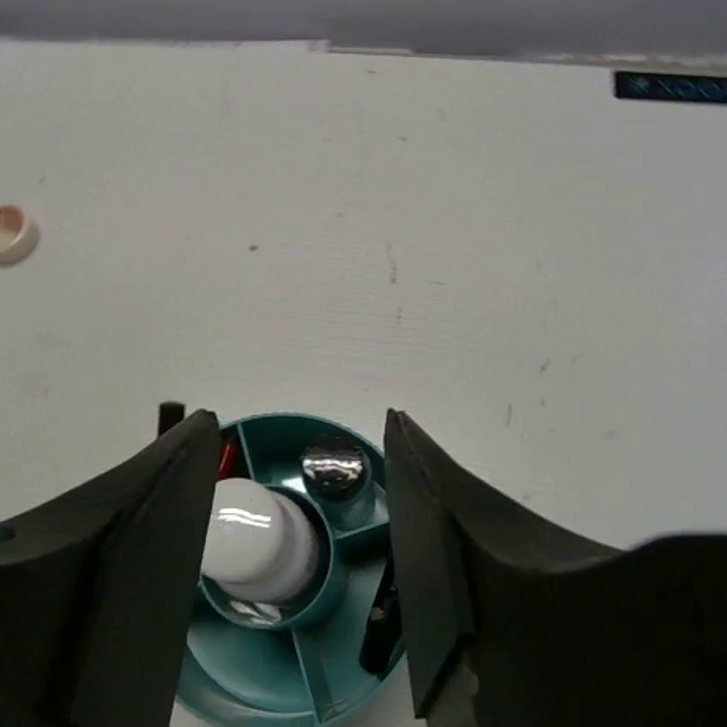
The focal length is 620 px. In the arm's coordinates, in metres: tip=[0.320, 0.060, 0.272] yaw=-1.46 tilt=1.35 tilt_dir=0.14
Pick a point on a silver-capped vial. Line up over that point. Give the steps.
Silver-capped vial: pixel (334, 471)
Going straight down, the gripper lands at: (351, 545)
Gap right in the picture ≈ -0.005 m
Gap up in the picture ≈ 0.028 m
Picture right, in the arm's axes = (cos(yaw), sin(yaw)) = (cos(-1.46), sin(-1.46)) = (0.111, -0.994)
Picture up, in the arm's axes = (-sin(yaw), cos(yaw)) = (0.994, 0.111)
Move = gap right × picture right + gap up × picture up = -0.005 × (0.111, -0.994) + 0.028 × (0.994, 0.111) = (0.027, 0.008) m
Goal = tip + move = (0.320, 0.060) + (0.027, 0.008) = (0.347, 0.068) m
Length of the move = √(0.027² + 0.008²) = 0.028 m
Already lined up (within 0.02 m)? 0.028 ≥ 0.02, so no
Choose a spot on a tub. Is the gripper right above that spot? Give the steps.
Tub: pixel (241, 673)
Going straight down, the gripper lands at: (351, 545)
Gap right in the picture ≈ -0.064 m
Gap up in the picture ≈ -0.058 m
Picture right, in the arm's axes = (cos(yaw), sin(yaw)) = (cos(-1.46), sin(-1.46)) = (0.111, -0.994)
Picture up, in the arm's axes = (-sin(yaw), cos(yaw)) = (0.994, 0.111)
Move = gap right × picture right + gap up × picture up = -0.064 × (0.111, -0.994) + (-0.058) × (0.994, 0.111) = (-0.065, 0.057) m
Goal = tip + move = (0.320, 0.060) + (-0.065, 0.057) = (0.255, 0.117) m
Length of the move = √((-0.065)² + 0.057²) = 0.086 m
Lined up (within 0.02 m)? 0.086 ≥ 0.02, so no
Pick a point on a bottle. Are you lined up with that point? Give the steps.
Bottle: pixel (255, 545)
Going straight down, the gripper lands at: (351, 545)
Gap right in the picture ≈ -0.026 m
Gap up in the picture ≈ -0.016 m
Picture right, in the arm's axes = (cos(yaw), sin(yaw)) = (cos(-1.46), sin(-1.46)) = (0.111, -0.994)
Picture up, in the arm's axes = (-sin(yaw), cos(yaw)) = (0.994, 0.111)
Move = gap right × picture right + gap up × picture up = -0.026 × (0.111, -0.994) + (-0.016) × (0.994, 0.111) = (-0.019, 0.024) m
Goal = tip + move = (0.320, 0.060) + (-0.019, 0.024) = (0.301, 0.084) m
Length of the move = √((-0.019)² + 0.024²) = 0.031 m
Lined up (within 0.02 m)? 0.031 ≥ 0.02, so no
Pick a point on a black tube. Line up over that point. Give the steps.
Black tube: pixel (379, 634)
Going straight down, the gripper lands at: (351, 545)
Gap right in the picture ≈ 0.012 m
Gap up in the picture ≈ -0.040 m
Picture right, in the arm's axes = (cos(yaw), sin(yaw)) = (cos(-1.46), sin(-1.46)) = (0.111, -0.994)
Picture up, in the arm's axes = (-sin(yaw), cos(yaw)) = (0.994, 0.111)
Move = gap right × picture right + gap up × picture up = 0.012 × (0.111, -0.994) + (-0.040) × (0.994, 0.111) = (-0.038, -0.016) m
Goal = tip + move = (0.320, 0.060) + (-0.038, -0.016) = (0.282, 0.044) m
Length of the move = √((-0.038)² + (-0.016)²) = 0.041 m
Already lined up (within 0.02 m)? 0.041 ≥ 0.02, so no
